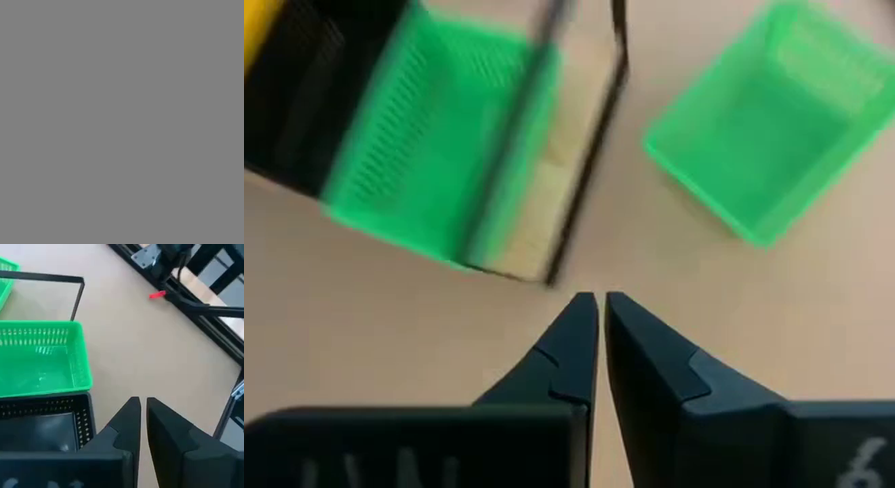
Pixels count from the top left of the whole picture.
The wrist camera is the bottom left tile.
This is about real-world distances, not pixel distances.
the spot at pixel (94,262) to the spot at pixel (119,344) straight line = 24.1cm
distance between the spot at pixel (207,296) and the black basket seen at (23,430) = 64.2cm
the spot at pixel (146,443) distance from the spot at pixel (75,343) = 23.8cm
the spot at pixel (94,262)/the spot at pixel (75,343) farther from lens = the spot at pixel (94,262)
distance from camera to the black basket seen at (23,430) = 32.1cm
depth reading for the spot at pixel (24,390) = 35.8cm
